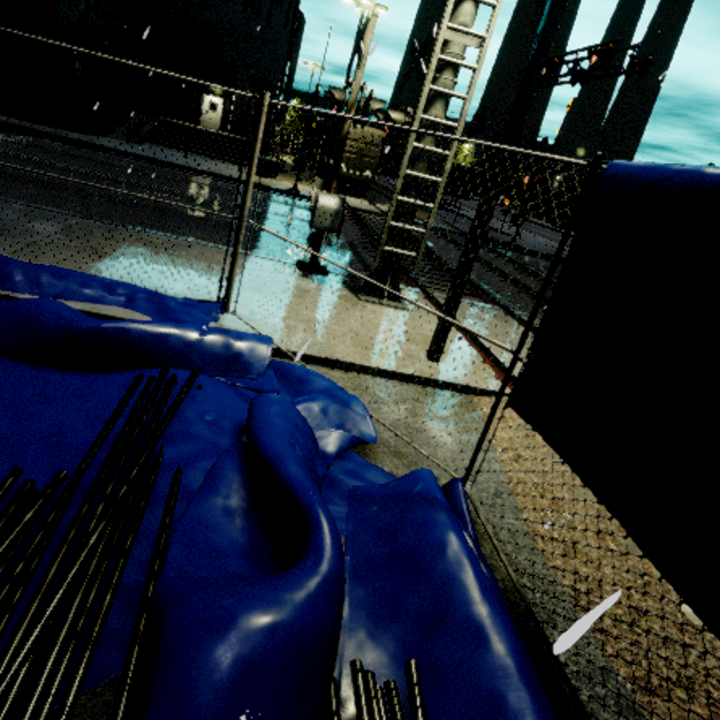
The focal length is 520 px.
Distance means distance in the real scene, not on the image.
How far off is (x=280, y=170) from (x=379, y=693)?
131 ft

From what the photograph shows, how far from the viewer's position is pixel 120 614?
9.80 feet

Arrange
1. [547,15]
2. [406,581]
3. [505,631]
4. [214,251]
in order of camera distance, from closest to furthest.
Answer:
[505,631] → [406,581] → [547,15] → [214,251]

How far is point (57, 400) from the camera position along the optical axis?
4.63 m

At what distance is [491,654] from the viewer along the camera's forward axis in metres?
3.14

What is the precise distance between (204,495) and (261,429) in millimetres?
705

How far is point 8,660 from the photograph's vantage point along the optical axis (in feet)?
7.84

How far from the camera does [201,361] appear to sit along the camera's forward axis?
5.77 meters

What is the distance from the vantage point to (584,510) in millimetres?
5451

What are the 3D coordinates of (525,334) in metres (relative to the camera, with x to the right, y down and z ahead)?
(1.38, -0.23, 4.51)

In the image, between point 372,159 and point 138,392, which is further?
point 372,159

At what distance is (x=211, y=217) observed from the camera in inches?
614

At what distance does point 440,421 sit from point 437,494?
7.88 ft

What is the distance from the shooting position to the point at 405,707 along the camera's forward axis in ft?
9.82

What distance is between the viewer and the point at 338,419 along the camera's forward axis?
18.2 feet

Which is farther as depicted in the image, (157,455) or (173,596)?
(157,455)

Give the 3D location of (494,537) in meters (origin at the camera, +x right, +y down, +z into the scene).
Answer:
(1.10, 1.47, 4.45)

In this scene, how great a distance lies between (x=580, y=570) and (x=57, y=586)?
13.2 feet

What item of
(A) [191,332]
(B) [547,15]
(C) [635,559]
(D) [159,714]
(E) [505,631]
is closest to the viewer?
(D) [159,714]

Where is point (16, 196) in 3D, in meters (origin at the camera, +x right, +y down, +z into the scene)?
(-8.33, -3.96, 11.79)

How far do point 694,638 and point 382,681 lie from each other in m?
2.57

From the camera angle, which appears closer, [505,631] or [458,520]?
[505,631]

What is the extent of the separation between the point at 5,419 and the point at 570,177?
71.9 metres
